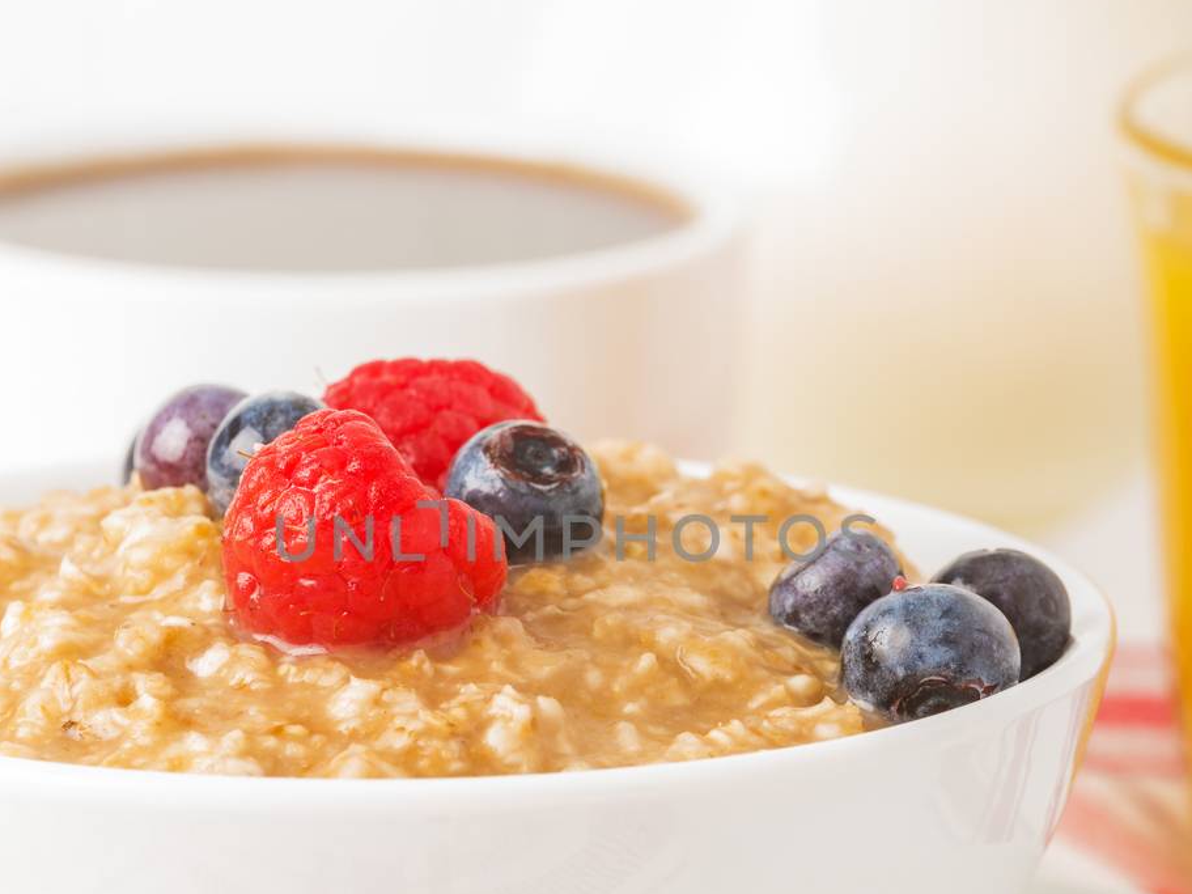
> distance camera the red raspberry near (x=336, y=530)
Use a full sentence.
The red raspberry near (x=336, y=530) lies at roughly 309 mm from the camera.
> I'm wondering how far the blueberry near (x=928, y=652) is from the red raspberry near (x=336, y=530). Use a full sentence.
distance from the red raspberry near (x=336, y=530) to the blueberry near (x=928, y=652) is roughly 48 mm
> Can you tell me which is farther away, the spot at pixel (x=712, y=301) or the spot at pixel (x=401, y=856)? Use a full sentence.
Comparing the spot at pixel (x=401, y=856) and the spot at pixel (x=712, y=301), the more distant object is the spot at pixel (x=712, y=301).
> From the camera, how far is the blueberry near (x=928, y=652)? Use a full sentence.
The estimated depth of the blueberry near (x=928, y=652) from the camera is 313 mm.
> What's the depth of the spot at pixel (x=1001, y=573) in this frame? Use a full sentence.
In this image, the depth of the spot at pixel (x=1001, y=573) is roughly 330 mm.
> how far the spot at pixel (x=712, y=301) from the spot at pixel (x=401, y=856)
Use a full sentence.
From the spot at pixel (x=712, y=301) to the spot at pixel (x=401, y=856) it is 192 mm.
